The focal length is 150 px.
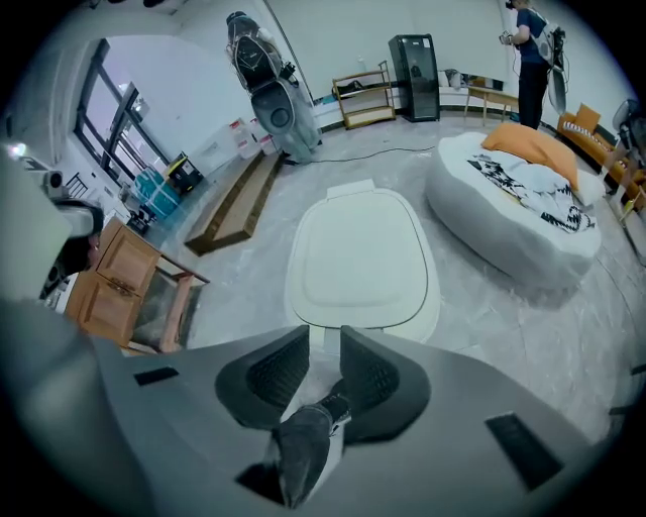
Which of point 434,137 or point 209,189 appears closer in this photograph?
point 434,137

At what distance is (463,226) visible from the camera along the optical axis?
45.6 centimetres

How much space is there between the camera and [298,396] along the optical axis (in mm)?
434

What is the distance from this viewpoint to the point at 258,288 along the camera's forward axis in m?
0.783

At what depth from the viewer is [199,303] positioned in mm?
901

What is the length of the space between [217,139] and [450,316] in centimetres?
329.8

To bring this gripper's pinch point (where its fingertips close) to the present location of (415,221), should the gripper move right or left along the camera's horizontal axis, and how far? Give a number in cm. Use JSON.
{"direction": "right", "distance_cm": 14.4}

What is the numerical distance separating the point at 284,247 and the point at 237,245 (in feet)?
1.516

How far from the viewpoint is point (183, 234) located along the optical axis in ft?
3.580

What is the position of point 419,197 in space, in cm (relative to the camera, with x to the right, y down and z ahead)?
(51.9, -32.4, 73.3)

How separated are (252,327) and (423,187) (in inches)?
47.03

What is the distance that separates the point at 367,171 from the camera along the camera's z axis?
101.5cm

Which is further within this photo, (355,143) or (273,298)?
(355,143)

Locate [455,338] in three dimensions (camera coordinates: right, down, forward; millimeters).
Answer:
(439, 276, 384)

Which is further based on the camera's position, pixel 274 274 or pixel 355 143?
pixel 355 143

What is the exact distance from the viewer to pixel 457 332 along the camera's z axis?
0.391 m

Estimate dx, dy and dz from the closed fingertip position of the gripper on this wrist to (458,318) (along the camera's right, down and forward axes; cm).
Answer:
(47.3, 16.2, 30.5)

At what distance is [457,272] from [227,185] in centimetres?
200.5

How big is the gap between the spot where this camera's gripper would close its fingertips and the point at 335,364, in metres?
0.481

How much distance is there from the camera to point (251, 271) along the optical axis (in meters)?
0.871

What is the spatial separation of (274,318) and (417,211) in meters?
0.871

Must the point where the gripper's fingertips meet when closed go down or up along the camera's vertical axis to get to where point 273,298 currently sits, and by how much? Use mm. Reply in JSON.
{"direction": "down", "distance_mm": 152}

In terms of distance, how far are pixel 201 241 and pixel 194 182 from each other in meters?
2.187

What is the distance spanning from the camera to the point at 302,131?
1360mm

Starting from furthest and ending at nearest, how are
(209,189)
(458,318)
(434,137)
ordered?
1. (209,189)
2. (434,137)
3. (458,318)

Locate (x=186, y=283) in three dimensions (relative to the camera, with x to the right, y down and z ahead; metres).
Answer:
(-0.953, 0.184, 0.839)

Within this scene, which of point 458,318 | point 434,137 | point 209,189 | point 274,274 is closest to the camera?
point 458,318
